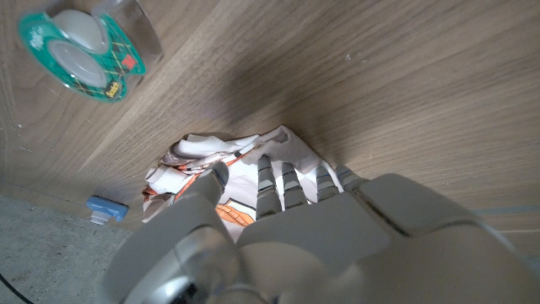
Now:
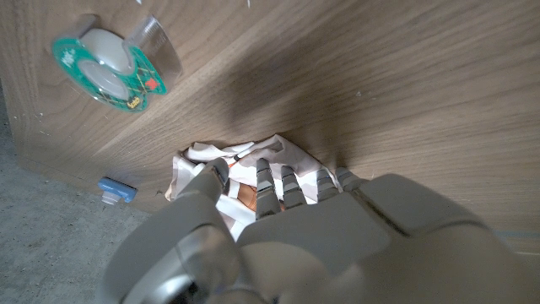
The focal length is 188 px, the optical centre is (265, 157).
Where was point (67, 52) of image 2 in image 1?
[34, 32]
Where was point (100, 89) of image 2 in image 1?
[75, 78]
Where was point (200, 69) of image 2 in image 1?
[181, 48]
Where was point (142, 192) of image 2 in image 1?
[134, 210]
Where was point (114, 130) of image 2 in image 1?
[98, 136]
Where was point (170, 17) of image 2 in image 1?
out of view
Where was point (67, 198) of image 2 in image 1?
[54, 224]
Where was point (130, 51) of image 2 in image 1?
[102, 21]
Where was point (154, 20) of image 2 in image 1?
out of view
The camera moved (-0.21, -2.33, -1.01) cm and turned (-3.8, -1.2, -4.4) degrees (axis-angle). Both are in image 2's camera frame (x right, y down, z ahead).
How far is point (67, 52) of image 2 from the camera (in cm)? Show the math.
Same point in image 1: (34, 32)
Lens distortion: small, but non-square pixels can throw off triangulation
Depth ≈ 11.6 cm
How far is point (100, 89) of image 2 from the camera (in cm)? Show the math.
Same point in image 1: (75, 78)
Lens distortion: small, but non-square pixels can throw off triangulation
Depth ≈ 13.9 cm
